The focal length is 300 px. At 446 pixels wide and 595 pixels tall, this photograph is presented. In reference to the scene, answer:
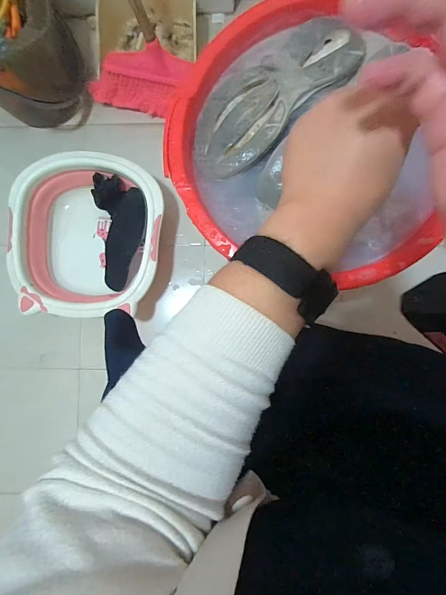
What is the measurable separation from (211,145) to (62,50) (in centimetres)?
51.2

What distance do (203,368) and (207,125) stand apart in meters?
0.34

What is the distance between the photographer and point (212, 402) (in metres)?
0.18

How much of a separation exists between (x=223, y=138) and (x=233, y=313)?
0.29m

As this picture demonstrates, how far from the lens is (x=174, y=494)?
17.8cm

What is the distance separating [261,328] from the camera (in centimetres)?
18.9

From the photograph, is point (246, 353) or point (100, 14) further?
point (100, 14)

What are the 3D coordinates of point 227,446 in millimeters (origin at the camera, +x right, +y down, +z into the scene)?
(3, 95, 193)

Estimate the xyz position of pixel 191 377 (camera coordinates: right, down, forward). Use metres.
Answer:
(-0.019, 0.047, 0.181)

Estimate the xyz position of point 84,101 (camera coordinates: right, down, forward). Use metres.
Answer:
(-0.322, -0.457, 0.713)

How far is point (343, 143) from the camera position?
18.9 cm

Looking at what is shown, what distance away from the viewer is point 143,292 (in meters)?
0.64

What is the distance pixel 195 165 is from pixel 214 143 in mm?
36

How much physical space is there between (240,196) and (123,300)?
13.93 inches

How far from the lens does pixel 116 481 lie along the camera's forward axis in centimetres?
17.0

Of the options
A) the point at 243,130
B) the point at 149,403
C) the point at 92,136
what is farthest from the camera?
the point at 92,136

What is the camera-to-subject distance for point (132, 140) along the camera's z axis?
807 millimetres

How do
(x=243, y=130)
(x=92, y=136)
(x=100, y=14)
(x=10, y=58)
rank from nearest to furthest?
(x=243, y=130) < (x=10, y=58) < (x=100, y=14) < (x=92, y=136)

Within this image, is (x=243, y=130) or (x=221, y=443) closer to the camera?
(x=221, y=443)

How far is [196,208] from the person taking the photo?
375mm

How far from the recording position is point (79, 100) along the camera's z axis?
2.319ft

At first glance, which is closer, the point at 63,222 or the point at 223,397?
the point at 223,397

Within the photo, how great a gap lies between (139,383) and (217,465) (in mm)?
71
